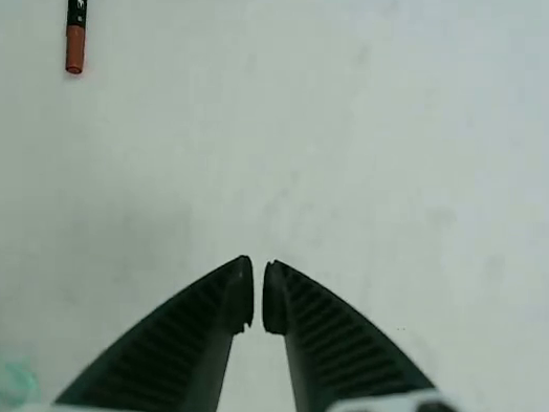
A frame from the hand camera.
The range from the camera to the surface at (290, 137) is 25cm.
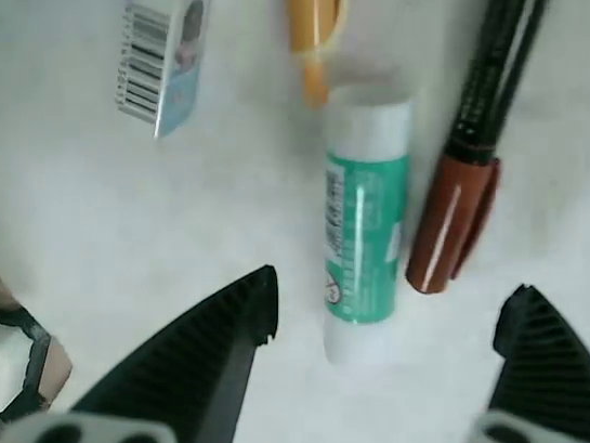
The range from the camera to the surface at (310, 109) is 14cm.
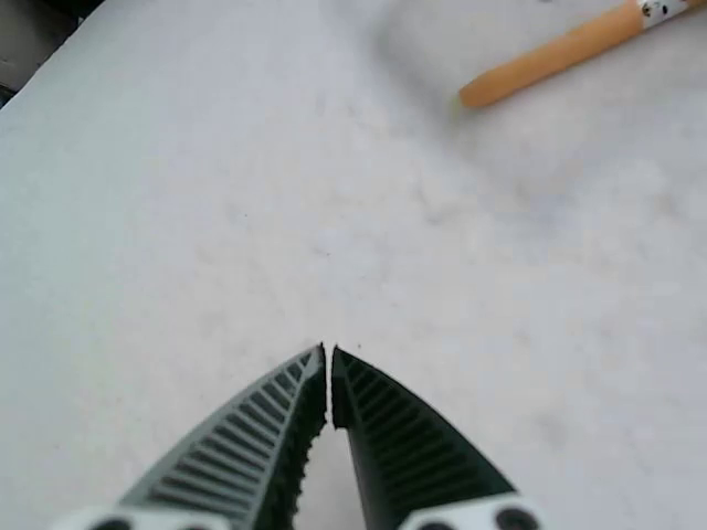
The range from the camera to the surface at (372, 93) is 22cm.
